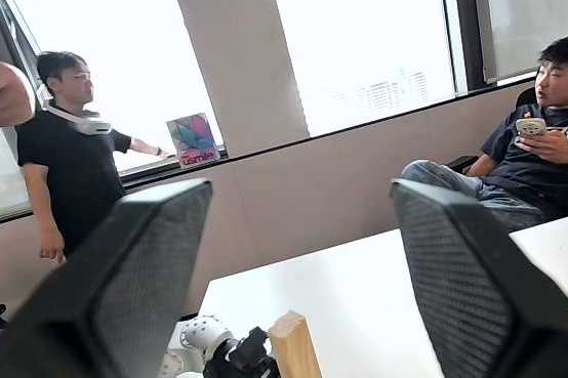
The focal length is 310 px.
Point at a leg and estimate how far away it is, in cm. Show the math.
Position in the image: (429, 172)
Edges: (406, 166), (481, 186)
Size in pixels = √((481 - 406)² + (186 - 166)²) = 78 px
Real size ≈ 36.1 cm
Distance from the camera = focal length × real size / size in pixels = 310 × 36.1 / 78 = 143.5 cm
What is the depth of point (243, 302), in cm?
78.1
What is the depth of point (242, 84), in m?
1.777
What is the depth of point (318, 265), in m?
0.857
